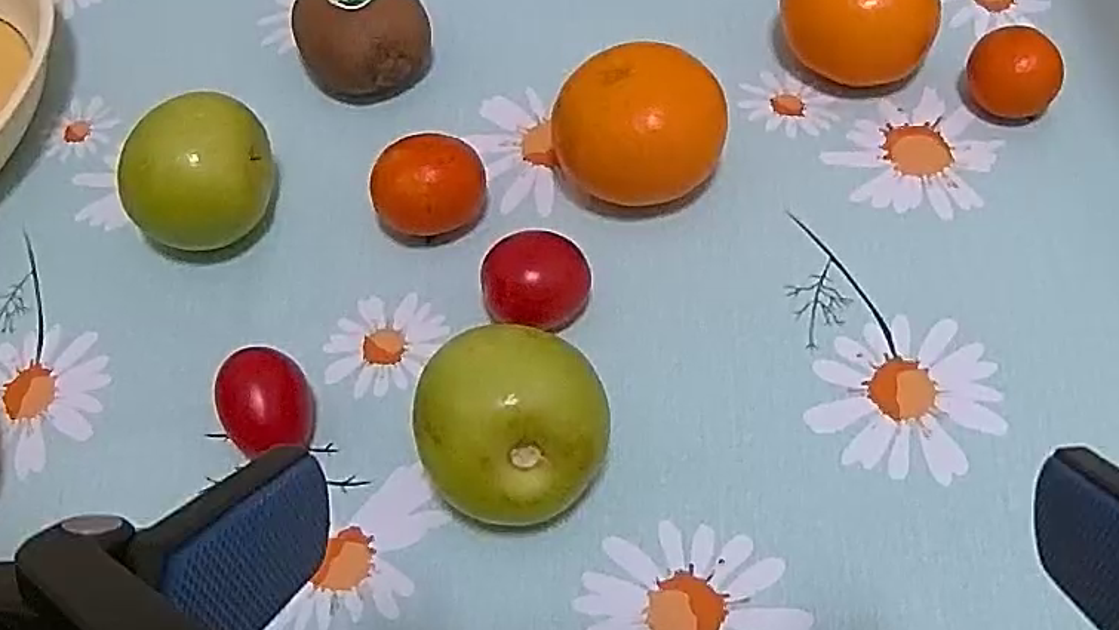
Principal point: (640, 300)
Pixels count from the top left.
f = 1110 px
Query: position of the green apple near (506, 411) wrt camera, x right, y down, z forward, units centimetres?
Result: (-4.1, 5.5, 27.7)
